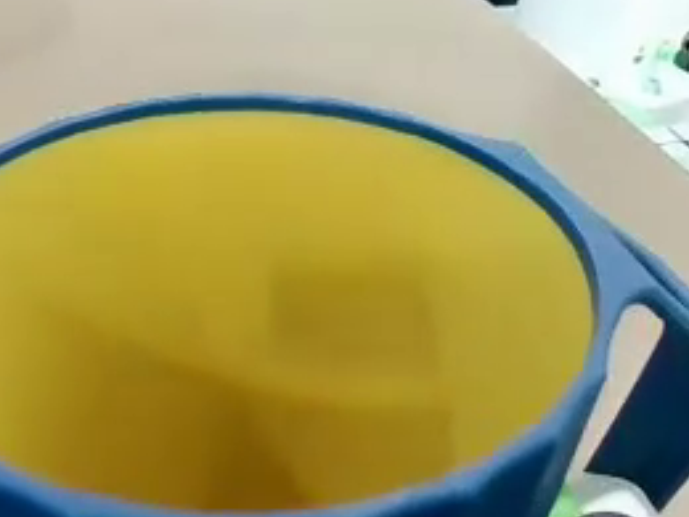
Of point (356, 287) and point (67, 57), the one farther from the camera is point (67, 57).
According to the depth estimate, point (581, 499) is 111 mm from the camera.
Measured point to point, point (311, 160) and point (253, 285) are 21 mm apart.
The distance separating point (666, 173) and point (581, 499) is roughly 282 mm.
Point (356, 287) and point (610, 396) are 147 mm apart.
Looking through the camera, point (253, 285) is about 135 mm away.
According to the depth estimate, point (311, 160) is 126 mm from the camera.
